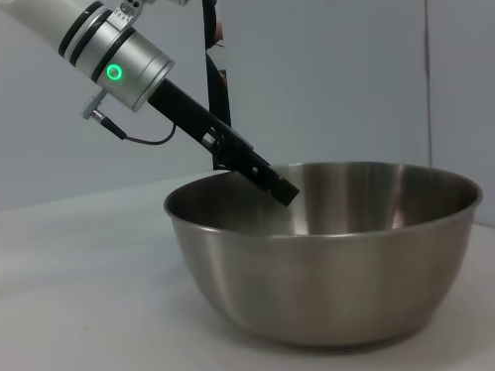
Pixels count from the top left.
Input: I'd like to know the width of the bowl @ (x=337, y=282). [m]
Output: 0.179 metres
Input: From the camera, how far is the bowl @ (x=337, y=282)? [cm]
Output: 35.0 centimetres
